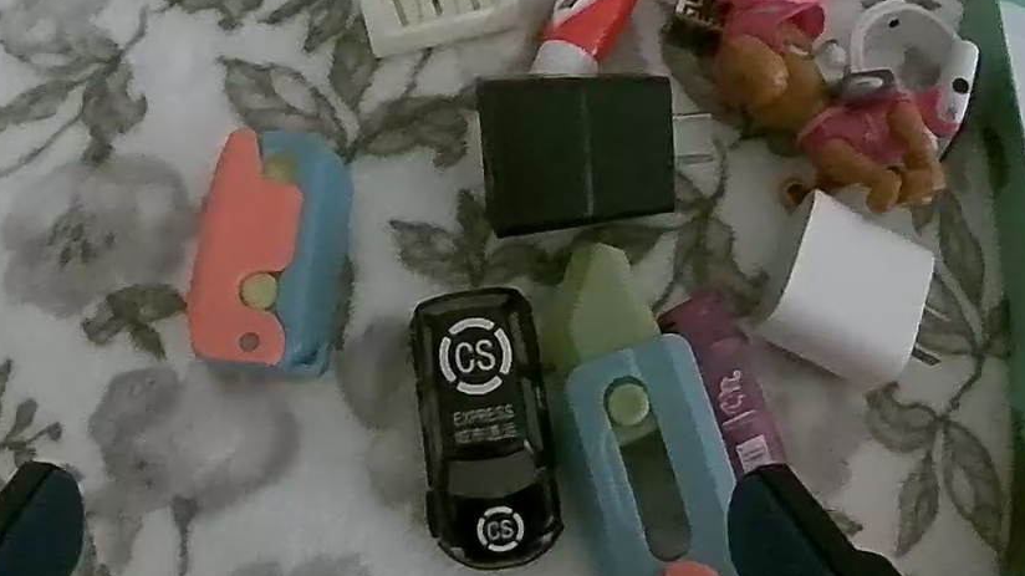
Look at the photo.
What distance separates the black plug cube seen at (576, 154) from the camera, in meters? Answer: 0.197 m
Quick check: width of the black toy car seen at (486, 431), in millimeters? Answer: 31 mm
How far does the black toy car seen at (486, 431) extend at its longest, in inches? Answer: 2.8 in
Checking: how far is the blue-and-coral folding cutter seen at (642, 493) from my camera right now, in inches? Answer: 7.0 in
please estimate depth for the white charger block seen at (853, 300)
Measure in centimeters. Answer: 17.7 cm
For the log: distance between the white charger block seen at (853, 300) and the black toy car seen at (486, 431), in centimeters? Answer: 10.4 cm
